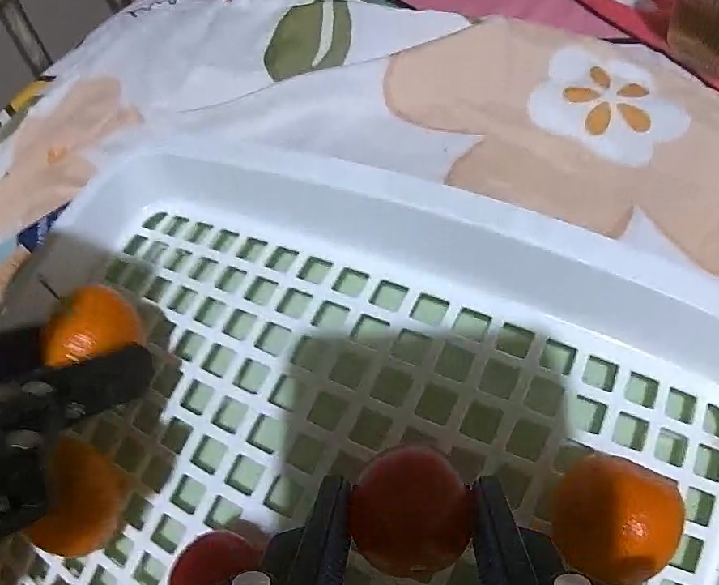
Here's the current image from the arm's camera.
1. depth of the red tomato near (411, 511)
Around 0.098 m.
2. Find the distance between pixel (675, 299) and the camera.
Around 0.135 m.
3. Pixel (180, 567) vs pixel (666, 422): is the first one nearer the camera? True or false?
True.
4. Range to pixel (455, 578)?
Around 0.124 m.
